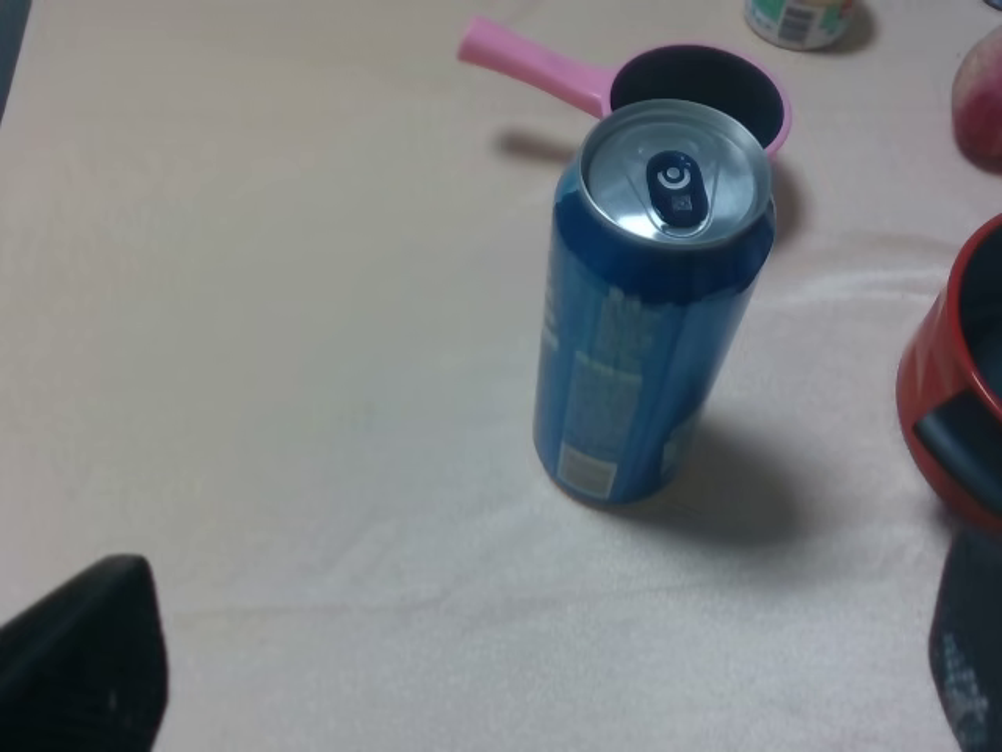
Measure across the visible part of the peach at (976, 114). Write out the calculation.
Physical span ≈ 6.0 cm
Edges: (976, 43), (976, 160)
Span in pixels = 160 - 43 = 117 px
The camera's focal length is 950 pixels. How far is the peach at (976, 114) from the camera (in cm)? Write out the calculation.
Depth = focal length × physical span / span in pixels = 950 × 6.0 / 117 = 48.7 cm
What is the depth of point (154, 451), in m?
0.401
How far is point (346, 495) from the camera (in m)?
0.392
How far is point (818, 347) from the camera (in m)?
0.440
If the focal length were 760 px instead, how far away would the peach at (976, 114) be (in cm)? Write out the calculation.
Depth = focal length × physical span / span in pixels = 760 × 6.0 / 117 = 39.0 cm
